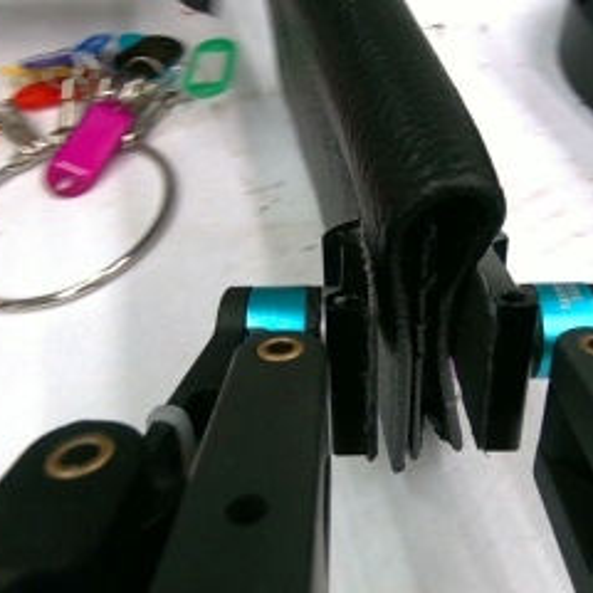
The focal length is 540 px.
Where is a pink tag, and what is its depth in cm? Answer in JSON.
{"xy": [82, 156], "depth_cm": 21.4}
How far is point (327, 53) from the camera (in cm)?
11.4
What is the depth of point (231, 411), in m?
0.063
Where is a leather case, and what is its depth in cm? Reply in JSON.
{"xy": [399, 164], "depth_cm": 8.5}
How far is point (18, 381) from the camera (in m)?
0.165
